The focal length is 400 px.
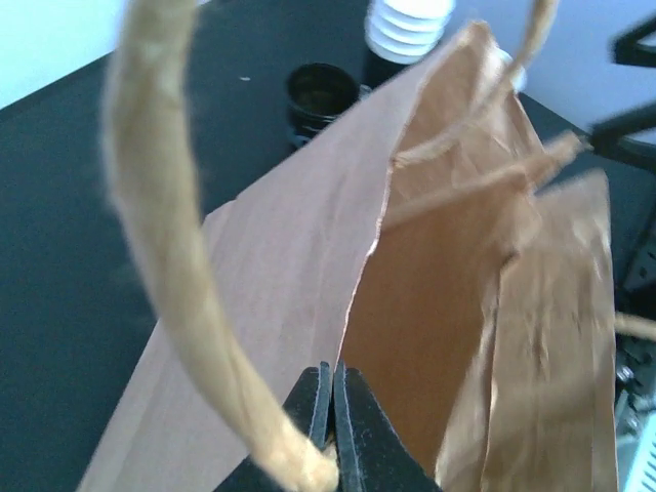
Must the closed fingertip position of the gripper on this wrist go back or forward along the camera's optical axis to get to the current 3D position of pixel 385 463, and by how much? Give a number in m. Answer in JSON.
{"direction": "back", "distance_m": 0.042}

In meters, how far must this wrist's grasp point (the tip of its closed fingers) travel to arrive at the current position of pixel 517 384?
0.190

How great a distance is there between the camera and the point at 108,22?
21.60 inches

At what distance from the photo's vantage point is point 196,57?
0.583m

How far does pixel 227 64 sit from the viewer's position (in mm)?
586

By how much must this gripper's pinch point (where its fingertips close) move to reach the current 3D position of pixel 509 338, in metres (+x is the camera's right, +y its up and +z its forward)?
(0.113, -0.024, 0.156)

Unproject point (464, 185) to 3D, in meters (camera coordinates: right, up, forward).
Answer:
(0.079, 0.037, 0.234)

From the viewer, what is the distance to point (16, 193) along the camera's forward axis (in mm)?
446

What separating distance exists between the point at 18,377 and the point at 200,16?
55.3 centimetres

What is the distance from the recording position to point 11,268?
408mm

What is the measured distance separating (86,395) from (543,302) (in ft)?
1.277

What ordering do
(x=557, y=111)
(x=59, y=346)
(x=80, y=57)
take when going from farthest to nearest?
(x=557, y=111) > (x=80, y=57) > (x=59, y=346)

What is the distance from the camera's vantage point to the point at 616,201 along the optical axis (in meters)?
0.577

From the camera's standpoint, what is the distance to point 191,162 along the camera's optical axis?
1.635 ft

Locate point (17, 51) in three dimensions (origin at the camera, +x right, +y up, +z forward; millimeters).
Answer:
(-379, 240, 484)

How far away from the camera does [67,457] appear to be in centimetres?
34.4

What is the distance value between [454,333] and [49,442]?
355 mm

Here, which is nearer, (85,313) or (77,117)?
(85,313)

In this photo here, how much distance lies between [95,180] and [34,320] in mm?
170

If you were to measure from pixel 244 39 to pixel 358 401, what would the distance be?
2.165 ft

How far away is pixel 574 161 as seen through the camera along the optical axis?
0.600 m

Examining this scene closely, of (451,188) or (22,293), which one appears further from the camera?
(22,293)

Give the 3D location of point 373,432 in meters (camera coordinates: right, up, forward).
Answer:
(0.007, -0.028, 0.061)

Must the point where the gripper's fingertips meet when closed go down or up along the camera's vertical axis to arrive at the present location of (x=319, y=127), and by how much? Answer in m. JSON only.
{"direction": "up", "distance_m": 0.169}

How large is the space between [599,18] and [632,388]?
511 millimetres

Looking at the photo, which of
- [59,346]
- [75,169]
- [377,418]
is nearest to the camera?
[377,418]

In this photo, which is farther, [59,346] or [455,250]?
[59,346]
